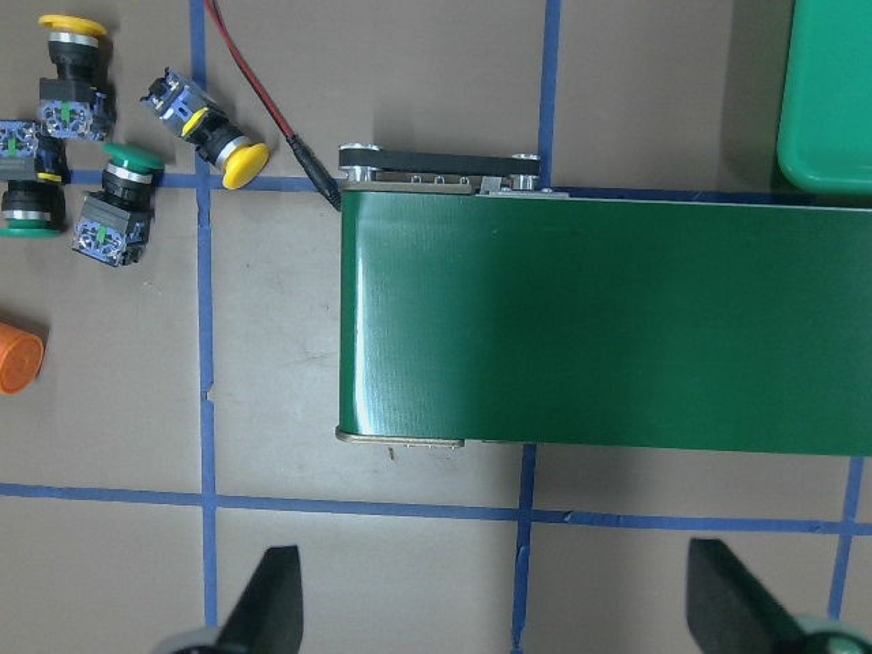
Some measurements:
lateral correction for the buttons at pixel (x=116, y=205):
Left
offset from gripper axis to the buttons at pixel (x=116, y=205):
Left: 23 cm, up: 11 cm
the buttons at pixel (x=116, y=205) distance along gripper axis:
27 cm
